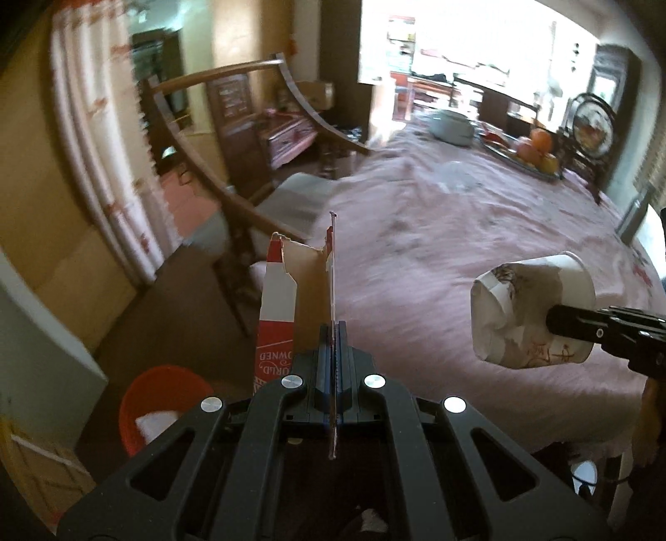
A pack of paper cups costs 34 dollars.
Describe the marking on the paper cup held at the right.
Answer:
The white cup has reddish and dark printed designs on it.
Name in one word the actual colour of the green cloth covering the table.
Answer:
Pink
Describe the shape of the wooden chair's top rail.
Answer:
It is a curved, horseshoe-like rail that sweeps around into the arms.
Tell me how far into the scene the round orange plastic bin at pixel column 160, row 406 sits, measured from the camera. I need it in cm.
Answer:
Approx. 34.1 cm
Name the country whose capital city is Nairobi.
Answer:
Kenya
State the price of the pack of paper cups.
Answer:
34 dollars
